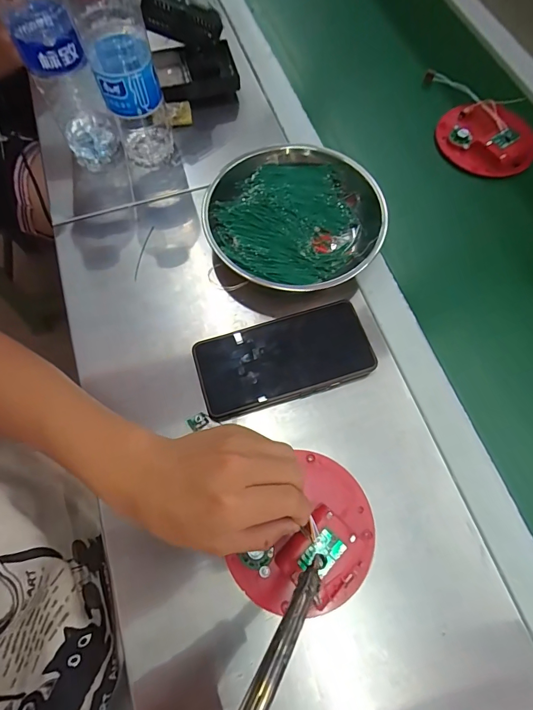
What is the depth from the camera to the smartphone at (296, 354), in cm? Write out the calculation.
Edge pixels: (199, 383), (365, 332)
True span parallel to the image plane ≈ 16.5 cm
Apparent span = √((365 - 199)² + (383 - 332)²) = 174 px
Focal length ≈ 380 px
Depth = focal length · true span / apparent span = 380 · 16.5 / 174 = 36.0 cm
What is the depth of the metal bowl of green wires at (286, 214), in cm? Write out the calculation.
Edge pixels: (201, 218), (388, 218)
True span parallel to the image plane ≈ 20.1 cm
Apparent span = 388 - 201 = 187 px
Depth = focal length · true span / apparent span = 380 · 20.1 / 187 = 40.8 cm
